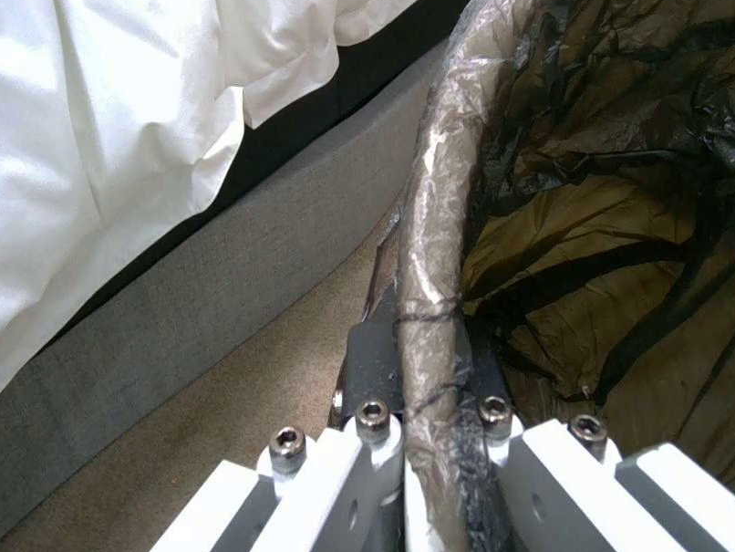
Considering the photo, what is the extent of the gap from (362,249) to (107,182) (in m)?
0.523

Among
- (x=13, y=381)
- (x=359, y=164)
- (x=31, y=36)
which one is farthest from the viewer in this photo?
(x=359, y=164)

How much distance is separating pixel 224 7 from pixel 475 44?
0.359 metres

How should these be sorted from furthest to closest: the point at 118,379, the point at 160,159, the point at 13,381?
the point at 118,379
the point at 13,381
the point at 160,159

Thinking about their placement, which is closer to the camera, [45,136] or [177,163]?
[45,136]

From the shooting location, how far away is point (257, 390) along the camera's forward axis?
0.629 meters

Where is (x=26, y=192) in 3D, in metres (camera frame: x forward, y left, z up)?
(0.302, 0.229, 0.042)

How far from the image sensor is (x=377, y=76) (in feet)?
2.530

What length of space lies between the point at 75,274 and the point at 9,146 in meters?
0.091

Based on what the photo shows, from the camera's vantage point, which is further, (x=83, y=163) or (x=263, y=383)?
(x=263, y=383)

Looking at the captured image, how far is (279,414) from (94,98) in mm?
374

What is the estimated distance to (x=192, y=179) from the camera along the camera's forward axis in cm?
38.4

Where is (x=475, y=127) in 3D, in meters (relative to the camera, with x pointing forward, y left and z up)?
(0.117, -0.028, 0.029)

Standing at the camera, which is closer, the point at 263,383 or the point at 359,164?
the point at 263,383

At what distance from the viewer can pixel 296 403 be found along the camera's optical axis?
2.017 feet

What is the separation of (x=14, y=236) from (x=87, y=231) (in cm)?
5.4

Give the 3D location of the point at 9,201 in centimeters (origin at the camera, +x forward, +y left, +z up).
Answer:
(29.4, 23.5, 3.7)

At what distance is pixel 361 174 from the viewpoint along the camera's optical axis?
2.566ft

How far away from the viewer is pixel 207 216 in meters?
0.564

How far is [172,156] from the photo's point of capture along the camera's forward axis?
36.4 centimetres

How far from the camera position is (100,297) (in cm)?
48.4

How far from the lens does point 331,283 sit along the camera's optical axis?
771mm

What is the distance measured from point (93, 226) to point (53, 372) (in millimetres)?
200
